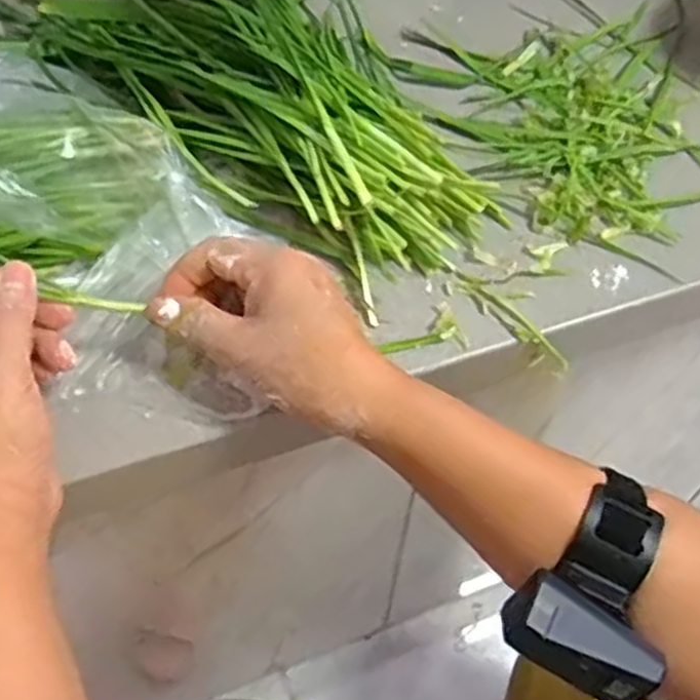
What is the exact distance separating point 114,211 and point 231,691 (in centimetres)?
82.4

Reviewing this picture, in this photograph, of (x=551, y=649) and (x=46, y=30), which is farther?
(x=46, y=30)

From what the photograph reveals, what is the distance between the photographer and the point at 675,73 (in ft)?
1.912

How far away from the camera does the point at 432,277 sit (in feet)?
1.569

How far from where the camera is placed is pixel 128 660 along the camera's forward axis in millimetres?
1068

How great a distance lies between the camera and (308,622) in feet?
3.639

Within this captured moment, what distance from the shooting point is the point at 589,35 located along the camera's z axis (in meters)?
0.605

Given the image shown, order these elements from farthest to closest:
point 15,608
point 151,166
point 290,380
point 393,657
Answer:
point 393,657 → point 151,166 → point 290,380 → point 15,608

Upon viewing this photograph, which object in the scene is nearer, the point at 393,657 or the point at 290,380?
the point at 290,380

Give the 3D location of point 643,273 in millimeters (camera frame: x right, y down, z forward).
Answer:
(181, -48, 484)

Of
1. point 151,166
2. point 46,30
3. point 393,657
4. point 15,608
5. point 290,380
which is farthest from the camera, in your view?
point 393,657

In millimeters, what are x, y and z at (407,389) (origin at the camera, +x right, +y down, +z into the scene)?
(28, 18, 386)

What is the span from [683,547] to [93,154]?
369 mm

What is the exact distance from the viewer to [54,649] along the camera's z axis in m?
0.343

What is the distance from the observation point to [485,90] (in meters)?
0.563

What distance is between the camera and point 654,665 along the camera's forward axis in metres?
0.354

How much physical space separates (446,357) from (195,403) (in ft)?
0.456

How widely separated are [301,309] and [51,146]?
0.593 ft

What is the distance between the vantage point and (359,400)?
377 millimetres

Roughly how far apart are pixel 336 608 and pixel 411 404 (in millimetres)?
799

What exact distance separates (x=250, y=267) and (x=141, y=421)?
0.100 meters

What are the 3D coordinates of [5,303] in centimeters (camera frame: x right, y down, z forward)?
(-15.5, -2.2, 37.1)
